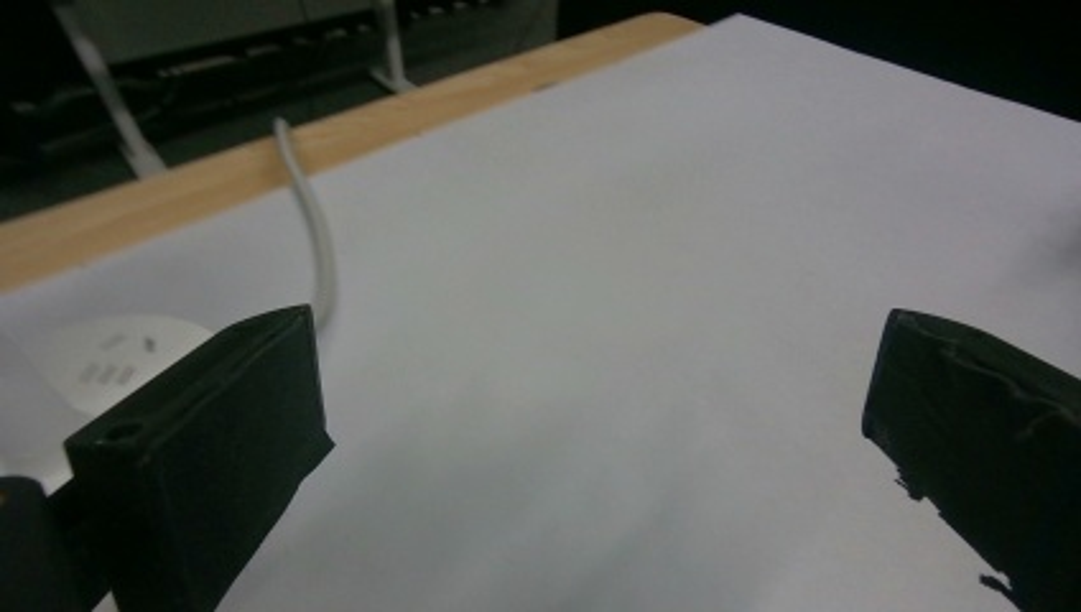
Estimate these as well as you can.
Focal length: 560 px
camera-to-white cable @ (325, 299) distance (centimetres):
25.9
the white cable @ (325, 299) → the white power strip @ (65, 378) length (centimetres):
9.8
